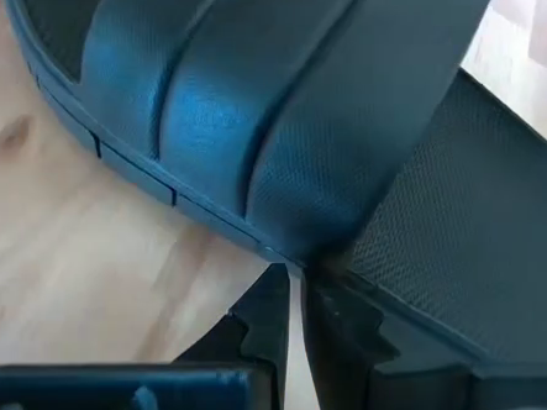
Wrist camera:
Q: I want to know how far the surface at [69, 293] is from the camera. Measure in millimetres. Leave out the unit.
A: 118
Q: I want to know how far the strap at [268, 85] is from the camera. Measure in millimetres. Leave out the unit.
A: 95
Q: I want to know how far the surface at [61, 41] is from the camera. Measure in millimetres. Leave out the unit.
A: 115
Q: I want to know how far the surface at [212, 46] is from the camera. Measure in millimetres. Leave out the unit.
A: 96
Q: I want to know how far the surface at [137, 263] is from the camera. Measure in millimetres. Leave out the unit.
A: 128
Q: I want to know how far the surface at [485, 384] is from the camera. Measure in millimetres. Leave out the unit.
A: 34
